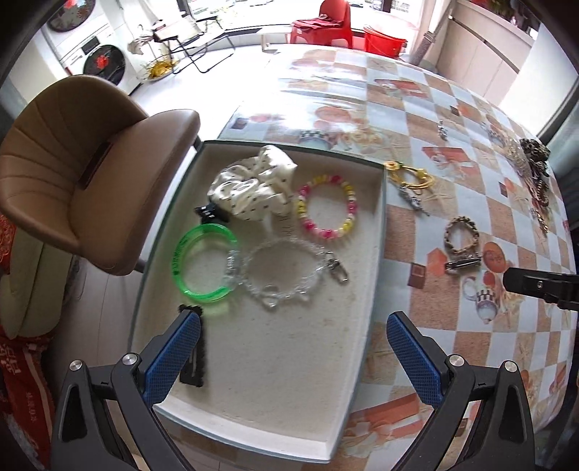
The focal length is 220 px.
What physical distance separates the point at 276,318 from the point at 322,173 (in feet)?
0.527

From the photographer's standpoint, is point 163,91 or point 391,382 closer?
point 391,382

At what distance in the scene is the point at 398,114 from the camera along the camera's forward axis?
28.2cm

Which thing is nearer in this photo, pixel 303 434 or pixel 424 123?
pixel 303 434

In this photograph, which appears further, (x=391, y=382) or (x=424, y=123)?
(x=424, y=123)

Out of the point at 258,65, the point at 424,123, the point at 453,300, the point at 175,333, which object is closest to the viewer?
the point at 175,333

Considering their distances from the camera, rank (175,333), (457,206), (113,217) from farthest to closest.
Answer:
(113,217) > (457,206) > (175,333)

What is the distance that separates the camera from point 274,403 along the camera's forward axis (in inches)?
6.84

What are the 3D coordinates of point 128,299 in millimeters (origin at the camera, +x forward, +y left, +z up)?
(795, 741, -237)

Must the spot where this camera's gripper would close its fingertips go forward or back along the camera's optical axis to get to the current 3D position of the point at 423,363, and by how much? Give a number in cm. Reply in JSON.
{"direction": "back", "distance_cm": 6.4}

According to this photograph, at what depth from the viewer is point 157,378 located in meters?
0.061

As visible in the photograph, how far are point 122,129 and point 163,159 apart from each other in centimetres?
31.1

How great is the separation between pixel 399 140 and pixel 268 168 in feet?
0.652

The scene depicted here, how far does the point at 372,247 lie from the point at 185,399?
25.3cm

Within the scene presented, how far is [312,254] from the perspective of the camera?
21.5cm

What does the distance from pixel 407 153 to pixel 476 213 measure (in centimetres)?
12.8

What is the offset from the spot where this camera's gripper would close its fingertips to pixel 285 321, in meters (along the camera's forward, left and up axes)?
(0.067, 0.006, -0.033)

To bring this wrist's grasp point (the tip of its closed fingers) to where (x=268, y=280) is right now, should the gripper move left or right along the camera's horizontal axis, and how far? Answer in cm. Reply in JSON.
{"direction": "left", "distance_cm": 2.2}

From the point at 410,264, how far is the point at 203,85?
1768 millimetres

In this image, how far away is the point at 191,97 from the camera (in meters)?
1.199

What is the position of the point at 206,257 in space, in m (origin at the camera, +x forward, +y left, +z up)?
(0.220, 0.089, -0.010)

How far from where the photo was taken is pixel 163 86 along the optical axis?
132.6 centimetres

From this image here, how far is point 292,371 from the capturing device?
0.183 metres

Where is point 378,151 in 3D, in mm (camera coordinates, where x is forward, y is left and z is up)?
(258, -113, 125)

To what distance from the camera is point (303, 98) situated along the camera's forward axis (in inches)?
11.75

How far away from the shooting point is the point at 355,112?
0.284 m

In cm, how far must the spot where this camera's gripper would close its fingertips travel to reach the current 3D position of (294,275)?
8.0
